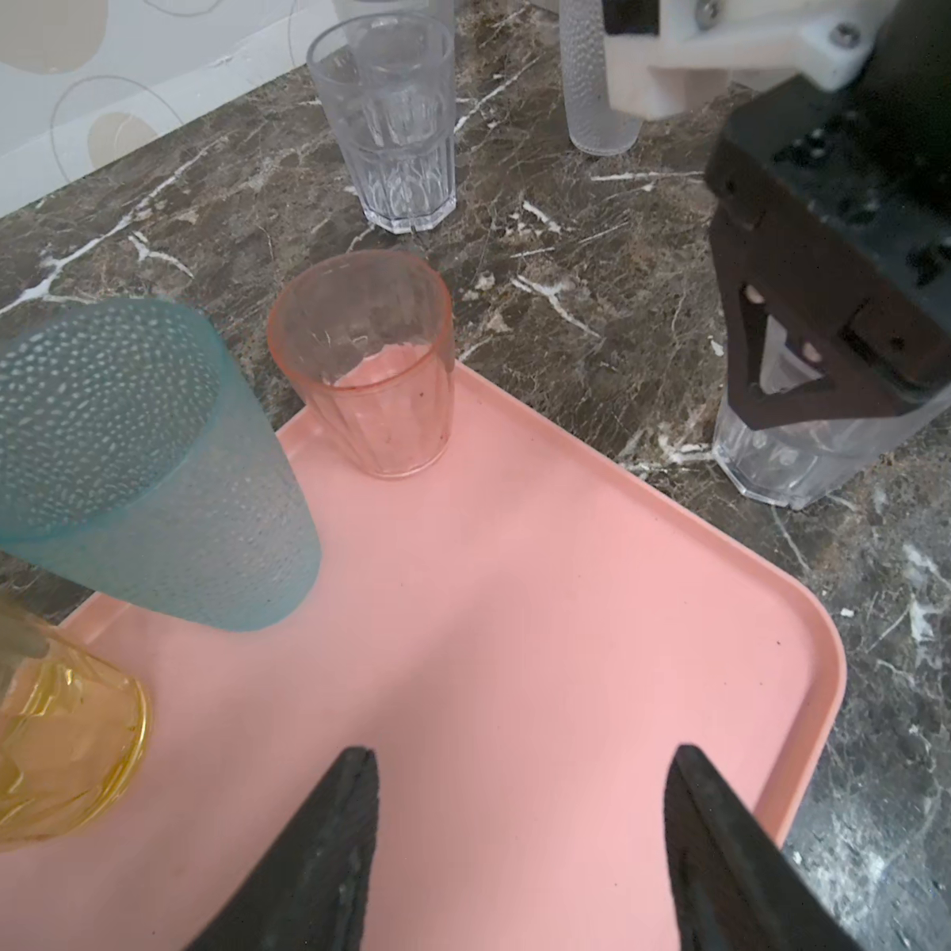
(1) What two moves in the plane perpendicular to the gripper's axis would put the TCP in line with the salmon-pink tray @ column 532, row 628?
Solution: right by 8 mm / down by 71 mm
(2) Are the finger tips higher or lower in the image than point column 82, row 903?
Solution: higher
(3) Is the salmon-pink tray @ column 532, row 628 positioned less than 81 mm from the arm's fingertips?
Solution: no
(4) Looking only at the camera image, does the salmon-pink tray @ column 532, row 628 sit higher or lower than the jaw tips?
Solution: higher
